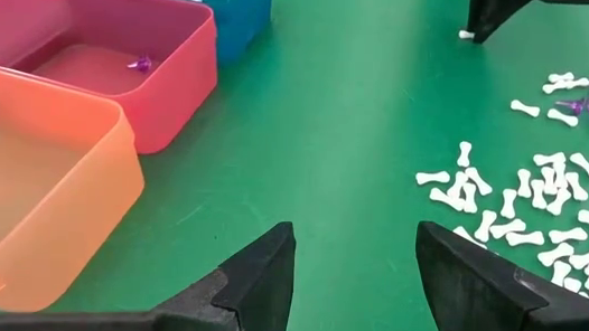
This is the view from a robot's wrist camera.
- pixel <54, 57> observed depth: 38.0 cm
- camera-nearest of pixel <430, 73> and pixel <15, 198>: pixel <15, 198>
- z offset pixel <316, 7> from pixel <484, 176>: 17.7 cm
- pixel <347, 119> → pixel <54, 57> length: 29.8 cm
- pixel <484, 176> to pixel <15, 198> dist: 35.1 cm
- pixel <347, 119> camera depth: 32.3 cm
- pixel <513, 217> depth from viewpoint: 25.0 cm
